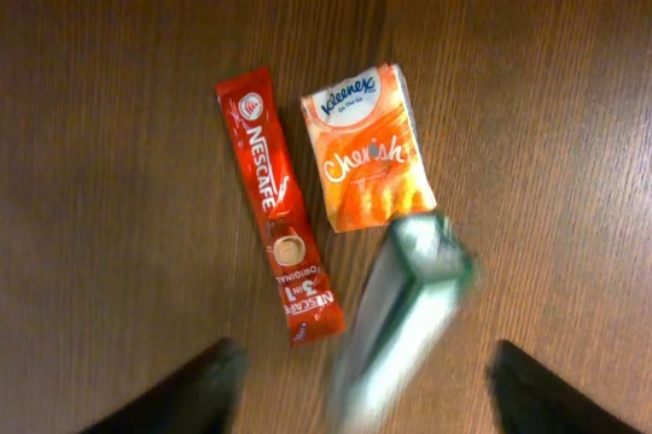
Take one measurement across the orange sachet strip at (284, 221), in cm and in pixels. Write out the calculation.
Actual size ≈ 15.5 cm
Opposite edges: (241, 77), (319, 336)
Size in the image = √((319 - 241)² + (336 - 77)²) = 270 px
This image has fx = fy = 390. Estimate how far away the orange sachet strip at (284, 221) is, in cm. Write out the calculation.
Depth = focal length · actual size / size in the image = 390 · 15.5 / 270 = 22.4 cm
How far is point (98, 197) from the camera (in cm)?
25.1
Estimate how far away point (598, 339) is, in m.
0.208
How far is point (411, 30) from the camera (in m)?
0.210
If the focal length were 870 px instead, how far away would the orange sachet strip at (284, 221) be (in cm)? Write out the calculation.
Depth = focal length · actual size / size in the image = 870 · 15.5 / 270 = 49.9 cm
